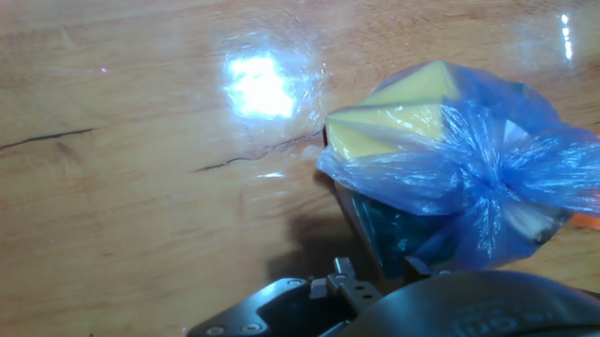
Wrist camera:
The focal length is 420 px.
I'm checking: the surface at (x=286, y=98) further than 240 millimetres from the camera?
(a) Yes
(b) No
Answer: (a) Yes
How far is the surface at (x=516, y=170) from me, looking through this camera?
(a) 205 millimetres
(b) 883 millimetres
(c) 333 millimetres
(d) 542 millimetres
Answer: (c) 333 millimetres
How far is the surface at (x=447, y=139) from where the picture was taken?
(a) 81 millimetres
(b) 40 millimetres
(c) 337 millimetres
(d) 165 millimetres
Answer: (c) 337 millimetres
